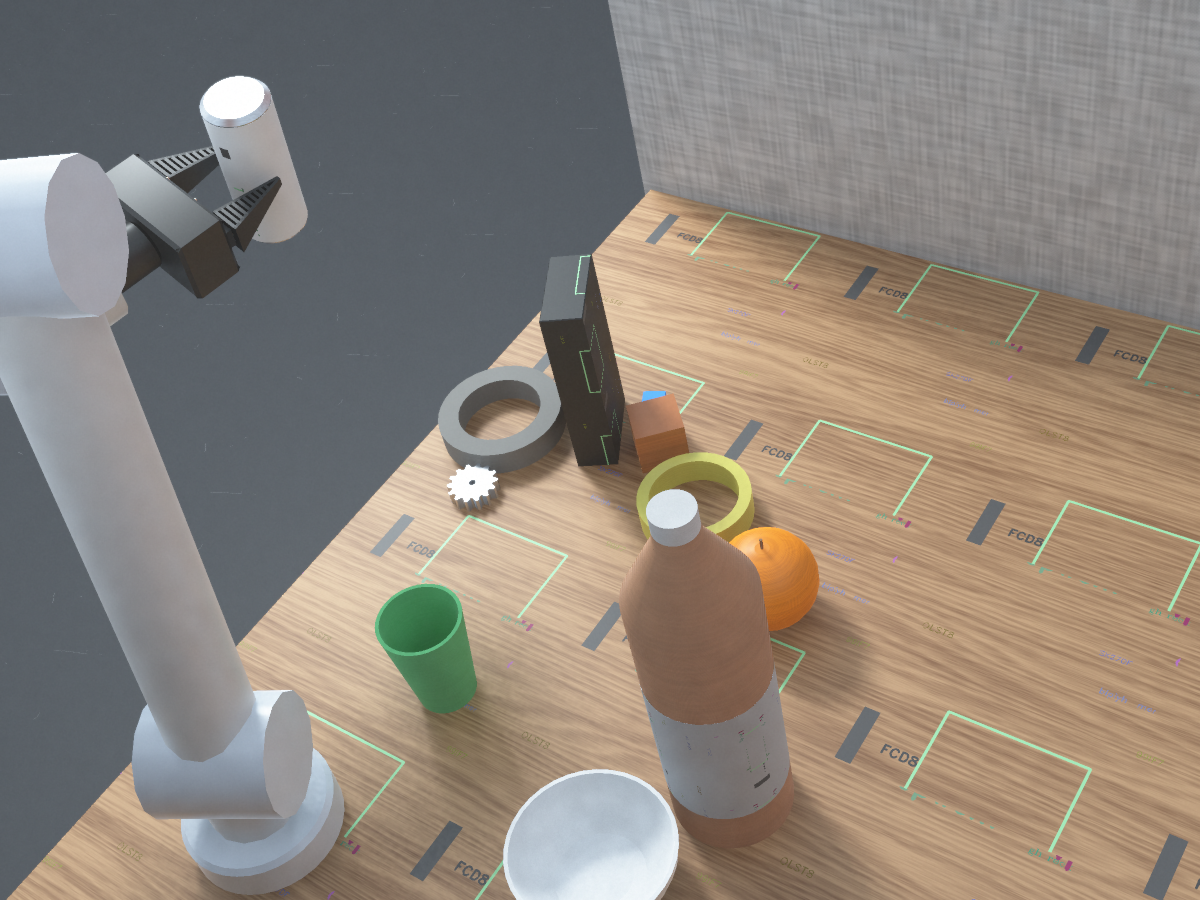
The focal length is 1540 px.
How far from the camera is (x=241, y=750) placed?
3.403 feet

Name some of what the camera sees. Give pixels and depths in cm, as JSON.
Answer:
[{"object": "box", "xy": [583, 359], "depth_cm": 126.0}, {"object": "gear", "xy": [473, 487], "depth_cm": 134.4}]

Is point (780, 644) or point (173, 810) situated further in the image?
point (780, 644)

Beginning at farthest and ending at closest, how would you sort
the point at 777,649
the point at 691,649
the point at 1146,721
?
the point at 777,649, the point at 1146,721, the point at 691,649

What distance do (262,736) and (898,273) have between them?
75.3 centimetres

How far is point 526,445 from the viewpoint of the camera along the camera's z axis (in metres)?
1.352

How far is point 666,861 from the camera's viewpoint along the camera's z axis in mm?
1055

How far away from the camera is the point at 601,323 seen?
130.8 cm

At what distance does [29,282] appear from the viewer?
813 millimetres

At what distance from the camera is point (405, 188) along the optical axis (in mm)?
3151

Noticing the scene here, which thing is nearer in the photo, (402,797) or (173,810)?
(173,810)

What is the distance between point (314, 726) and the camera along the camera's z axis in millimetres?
1211

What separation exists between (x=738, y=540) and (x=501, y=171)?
2080 millimetres

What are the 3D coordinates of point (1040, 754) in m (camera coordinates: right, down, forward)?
(0.310, 0.214, 1.083)

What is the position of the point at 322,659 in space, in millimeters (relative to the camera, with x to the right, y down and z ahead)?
(-227, 171, 1257)

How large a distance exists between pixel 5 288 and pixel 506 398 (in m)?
0.657

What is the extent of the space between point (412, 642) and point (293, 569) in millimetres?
1322

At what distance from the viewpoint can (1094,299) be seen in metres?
1.386
